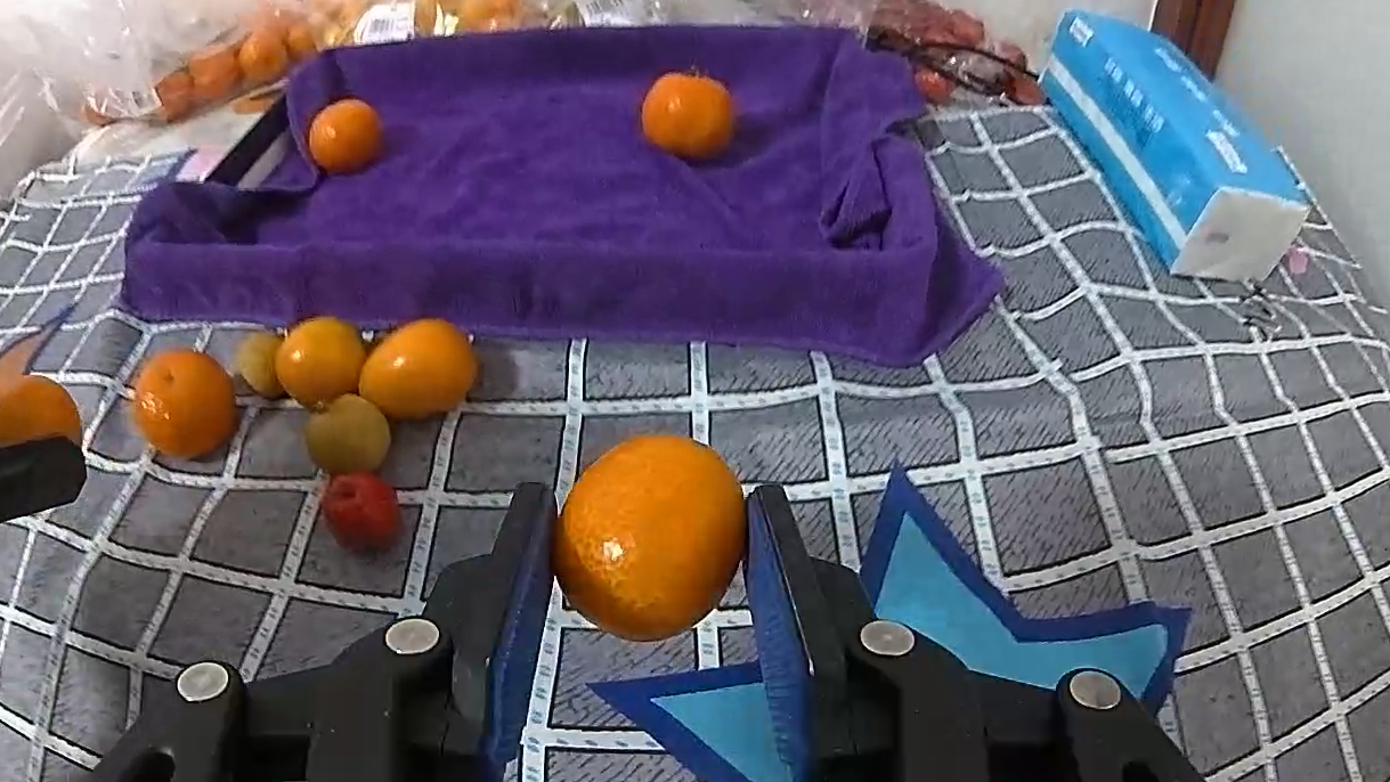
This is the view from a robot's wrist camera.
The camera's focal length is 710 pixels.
How far does the camera sit from the purple towel at (519, 202)? Report lengths in centimetres. Roughly is fine.
31
Planning a pinch grasp on the tangerine at (651, 520): how wide is it? Report lengths in centimetres. Roughly is fine.
3
What's the spatial distance between the purple towel at (519, 202) and the small red fruit at (360, 510)? Report lengths in centimetres. Roughly is fine.
16
Distance from camera: which is greater, the small red fruit at (360, 510) or the tangerine at (651, 520)?
small red fruit
